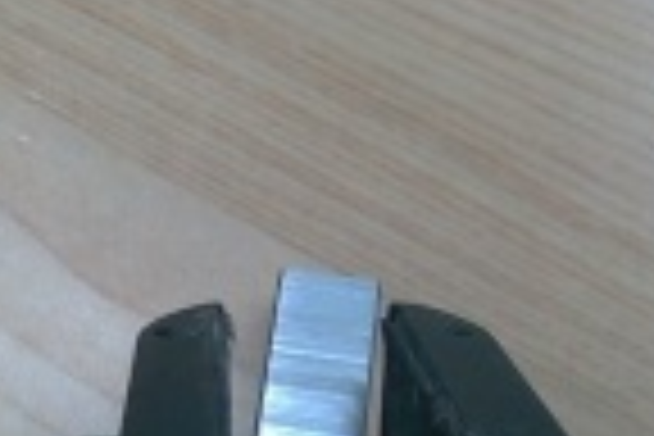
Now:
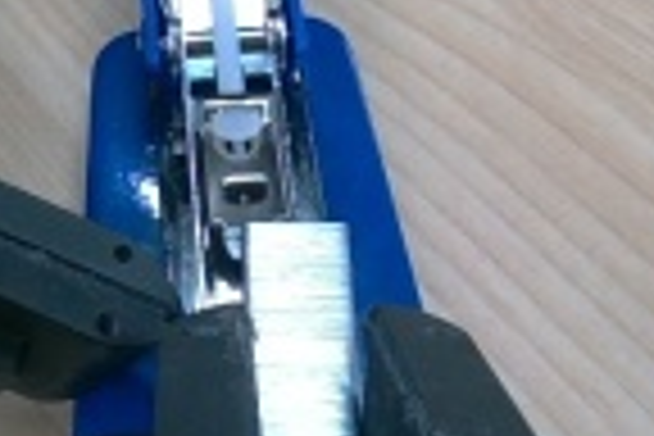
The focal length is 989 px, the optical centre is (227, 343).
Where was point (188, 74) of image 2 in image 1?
out of view
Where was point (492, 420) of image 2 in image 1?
on the gripper
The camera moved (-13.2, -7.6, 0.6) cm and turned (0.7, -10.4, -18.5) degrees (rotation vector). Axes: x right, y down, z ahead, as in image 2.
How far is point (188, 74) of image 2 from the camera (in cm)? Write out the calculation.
Same point in image 1: out of view, so can't triangulate
Depth by eye ≈ 15.3 cm
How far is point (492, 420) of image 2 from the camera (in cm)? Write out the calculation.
Same point in image 1: it moves with the camera, so can't triangulate
Depth by eye ≈ 7.8 cm
